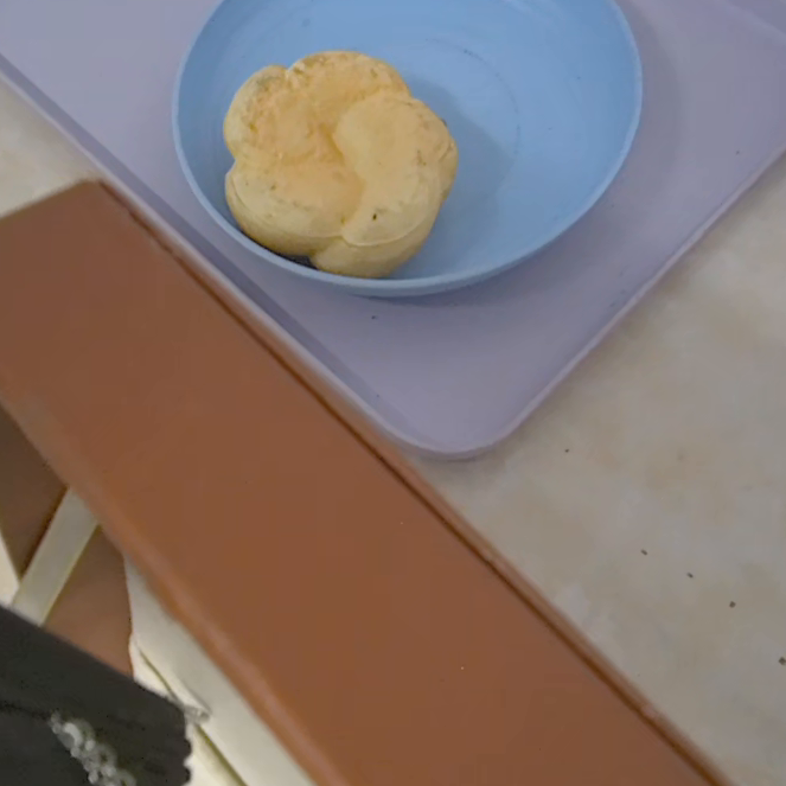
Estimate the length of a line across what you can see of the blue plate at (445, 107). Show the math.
Physical span ≈ 20.1 cm
Edge pixels: (174, 107), (639, 107)
Apparent span = 639 − 174 = 465 px
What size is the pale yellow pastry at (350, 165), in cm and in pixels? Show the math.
Physical span ≈ 9.6 cm
Edge pixels: (227, 112), (441, 204)
Apparent span = √((441 − 227)² + (204 − 112)²) = 233 px
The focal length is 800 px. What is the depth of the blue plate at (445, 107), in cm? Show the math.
Distance from the camera = focal length × physical span / apparent span = 800 × 20.1 / 465 = 34.6 cm
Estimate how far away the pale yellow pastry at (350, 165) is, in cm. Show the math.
Distance from the camera = focal length × physical span / apparent span = 800 × 9.6 / 233 = 33.0 cm
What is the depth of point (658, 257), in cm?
32.5
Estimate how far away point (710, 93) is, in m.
0.349
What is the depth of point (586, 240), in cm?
32.9
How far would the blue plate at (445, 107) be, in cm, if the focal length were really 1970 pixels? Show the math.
Distance from the camera = focal length × physical span / apparent span = 1970 × 20.1 / 465 = 85.2 cm
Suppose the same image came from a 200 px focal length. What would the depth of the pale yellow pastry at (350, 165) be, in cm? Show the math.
Distance from the camera = focal length × physical span / apparent span = 200 × 9.6 / 233 = 8.2 cm
